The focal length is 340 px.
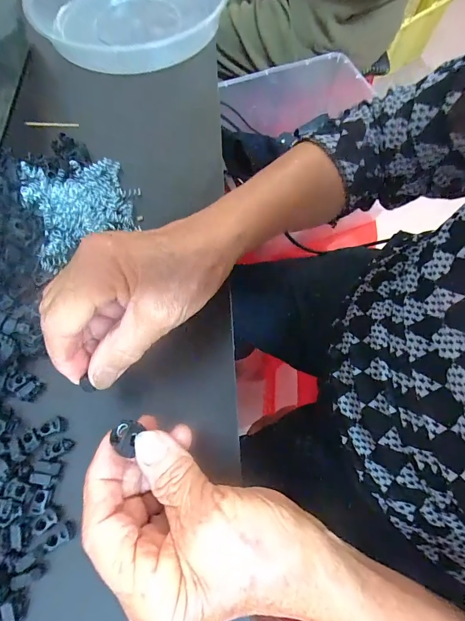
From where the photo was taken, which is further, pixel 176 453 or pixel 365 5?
pixel 365 5

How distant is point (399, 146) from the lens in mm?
248

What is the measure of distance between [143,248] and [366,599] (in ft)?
0.660

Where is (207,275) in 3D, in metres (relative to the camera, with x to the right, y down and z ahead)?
(-0.014, -0.020, 0.187)

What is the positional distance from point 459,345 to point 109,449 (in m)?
0.211

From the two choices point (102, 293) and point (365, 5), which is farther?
point (365, 5)

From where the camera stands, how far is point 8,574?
0.200 metres

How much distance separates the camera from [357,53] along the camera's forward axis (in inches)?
28.43

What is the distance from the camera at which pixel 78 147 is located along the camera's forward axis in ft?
1.076

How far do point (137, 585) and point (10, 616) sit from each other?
11.5 centimetres

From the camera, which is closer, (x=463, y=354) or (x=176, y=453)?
(x=176, y=453)

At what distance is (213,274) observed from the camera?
19.0 centimetres

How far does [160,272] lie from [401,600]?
0.209m

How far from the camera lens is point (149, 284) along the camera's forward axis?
17.3cm

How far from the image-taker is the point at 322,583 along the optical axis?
15.7 centimetres

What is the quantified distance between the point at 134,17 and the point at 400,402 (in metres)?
0.526

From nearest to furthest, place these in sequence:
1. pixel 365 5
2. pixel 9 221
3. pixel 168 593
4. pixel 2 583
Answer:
pixel 168 593 < pixel 2 583 < pixel 9 221 < pixel 365 5

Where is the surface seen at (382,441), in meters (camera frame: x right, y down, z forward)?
(0.119, 0.103, 0.272)

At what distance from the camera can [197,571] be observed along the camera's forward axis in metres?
0.144

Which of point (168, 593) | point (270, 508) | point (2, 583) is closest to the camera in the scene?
point (168, 593)

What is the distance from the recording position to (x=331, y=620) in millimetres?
158

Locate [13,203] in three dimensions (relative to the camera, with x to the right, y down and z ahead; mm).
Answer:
(-184, -90, 278)

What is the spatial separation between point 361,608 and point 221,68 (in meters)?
0.973
